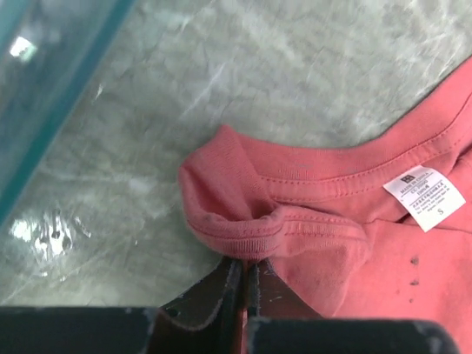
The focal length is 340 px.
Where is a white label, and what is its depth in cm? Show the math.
Pixel: (424, 196)
Opposite edges: (405, 172), (447, 217)
Span in pixels = sqrt((447 - 405)^2 + (217 - 172)^2) = 62 px
Actual span: about 3.0 cm
Depth = focal length * actual span / span in pixels = 340 * 3.0 / 62 = 16.5 cm
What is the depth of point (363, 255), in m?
0.173
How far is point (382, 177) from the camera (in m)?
0.172
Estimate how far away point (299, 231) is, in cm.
15.5
